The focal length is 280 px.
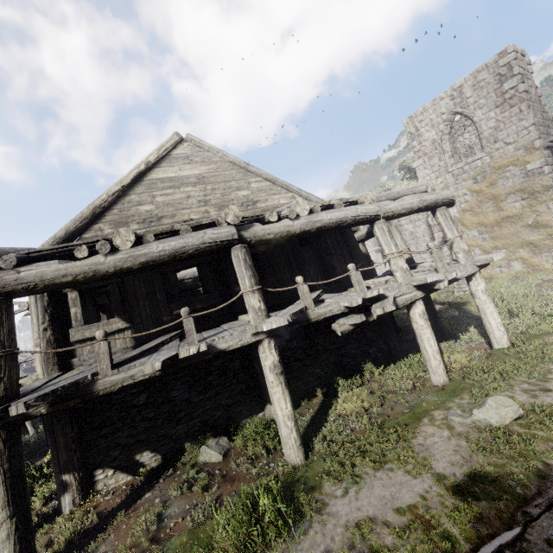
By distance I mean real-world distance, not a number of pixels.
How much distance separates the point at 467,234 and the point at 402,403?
14.2 metres

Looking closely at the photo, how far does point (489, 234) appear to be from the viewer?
51.8 ft

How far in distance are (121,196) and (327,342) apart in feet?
24.9

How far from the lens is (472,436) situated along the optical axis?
15.6 feet

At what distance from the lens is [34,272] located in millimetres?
5004

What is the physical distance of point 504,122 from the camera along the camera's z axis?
14.2 metres

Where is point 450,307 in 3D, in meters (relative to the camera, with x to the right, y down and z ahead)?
(9.00, 1.59, 14.29)

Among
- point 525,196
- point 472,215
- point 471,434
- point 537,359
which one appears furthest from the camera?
point 472,215

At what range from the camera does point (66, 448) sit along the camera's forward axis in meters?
6.12

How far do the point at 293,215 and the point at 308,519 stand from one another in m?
5.74

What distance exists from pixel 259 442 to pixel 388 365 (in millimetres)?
5166

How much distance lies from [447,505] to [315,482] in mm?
1974

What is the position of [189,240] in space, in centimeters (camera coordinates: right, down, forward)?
(-184, -76, 586)

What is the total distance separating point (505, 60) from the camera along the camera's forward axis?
1366cm

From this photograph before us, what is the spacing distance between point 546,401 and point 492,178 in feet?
46.9

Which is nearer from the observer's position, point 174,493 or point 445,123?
point 174,493

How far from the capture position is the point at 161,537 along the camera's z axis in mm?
4676

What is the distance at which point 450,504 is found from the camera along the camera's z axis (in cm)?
368

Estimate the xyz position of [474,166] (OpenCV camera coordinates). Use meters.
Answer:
(11.26, -6.26, 15.70)

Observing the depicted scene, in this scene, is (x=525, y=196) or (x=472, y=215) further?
(x=472, y=215)

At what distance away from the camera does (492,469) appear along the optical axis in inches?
159

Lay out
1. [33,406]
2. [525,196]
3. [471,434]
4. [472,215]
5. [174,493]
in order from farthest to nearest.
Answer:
[472,215]
[525,196]
[174,493]
[471,434]
[33,406]

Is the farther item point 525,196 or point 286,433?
point 525,196
